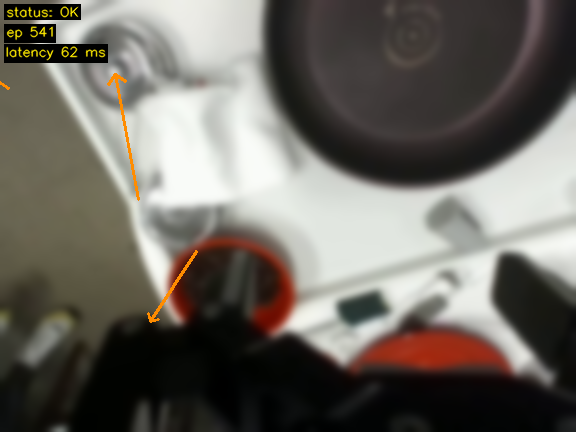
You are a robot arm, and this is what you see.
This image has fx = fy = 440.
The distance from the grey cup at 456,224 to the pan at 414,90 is 0.162 metres.
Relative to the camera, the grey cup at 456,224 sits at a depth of 0.514 metres.
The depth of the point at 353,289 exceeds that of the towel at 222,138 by 0.117 metres.
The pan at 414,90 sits 0.488 metres from the camera.
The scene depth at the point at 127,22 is 0.479 metres.
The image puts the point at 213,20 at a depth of 0.478 metres.
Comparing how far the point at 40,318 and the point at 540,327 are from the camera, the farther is the point at 40,318.
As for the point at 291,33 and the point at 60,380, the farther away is the point at 60,380.
